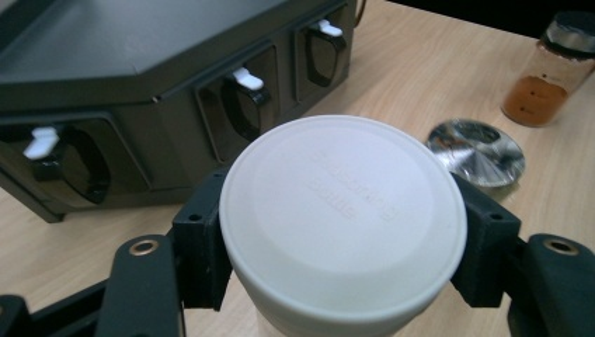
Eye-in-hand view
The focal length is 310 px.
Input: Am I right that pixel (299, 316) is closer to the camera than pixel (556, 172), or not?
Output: Yes.
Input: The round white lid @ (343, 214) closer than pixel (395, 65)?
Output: Yes.
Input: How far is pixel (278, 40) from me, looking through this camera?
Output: Around 11.5 inches.
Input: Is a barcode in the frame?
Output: No.
